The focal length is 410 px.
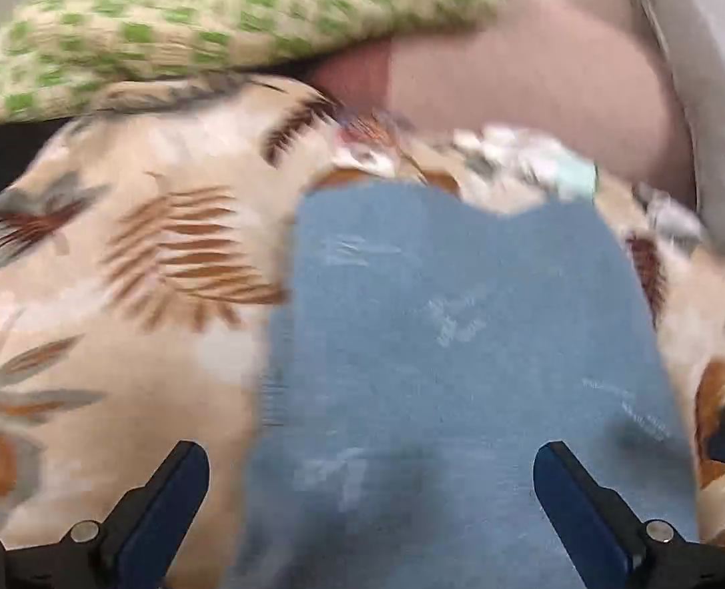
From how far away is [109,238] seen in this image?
272mm

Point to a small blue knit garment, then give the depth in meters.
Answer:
(454, 377), 0.197 meters

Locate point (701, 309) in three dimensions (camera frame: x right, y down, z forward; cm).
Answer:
(36.3, 0.6, 32.8)

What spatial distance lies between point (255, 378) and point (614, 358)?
0.209 metres

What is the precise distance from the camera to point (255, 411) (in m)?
0.207

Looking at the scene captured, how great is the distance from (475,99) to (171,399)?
0.430 m

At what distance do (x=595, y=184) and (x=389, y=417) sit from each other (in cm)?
40.0

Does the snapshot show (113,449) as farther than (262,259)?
No

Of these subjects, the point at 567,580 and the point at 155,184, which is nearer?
the point at 567,580

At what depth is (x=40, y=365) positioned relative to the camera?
0.196 metres

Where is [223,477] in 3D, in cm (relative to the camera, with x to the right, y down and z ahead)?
(-6.9, 8.9, 17.9)

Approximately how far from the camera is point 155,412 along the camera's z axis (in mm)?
194

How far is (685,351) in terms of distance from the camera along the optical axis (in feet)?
0.922

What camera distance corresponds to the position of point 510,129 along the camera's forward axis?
0.431 metres

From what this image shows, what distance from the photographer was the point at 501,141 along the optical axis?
423 mm

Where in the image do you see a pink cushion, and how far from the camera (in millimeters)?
(535, 71), 405 millimeters

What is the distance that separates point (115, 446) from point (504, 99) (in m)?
0.492

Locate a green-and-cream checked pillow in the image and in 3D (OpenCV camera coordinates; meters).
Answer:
[236, 4], at (-0.117, -0.275, 0.301)

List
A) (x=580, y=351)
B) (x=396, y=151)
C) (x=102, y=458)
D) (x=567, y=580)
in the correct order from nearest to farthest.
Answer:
(x=567, y=580), (x=102, y=458), (x=580, y=351), (x=396, y=151)

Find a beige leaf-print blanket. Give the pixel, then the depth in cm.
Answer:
(55, 340), 20.9 cm

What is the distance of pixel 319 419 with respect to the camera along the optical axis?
183 mm
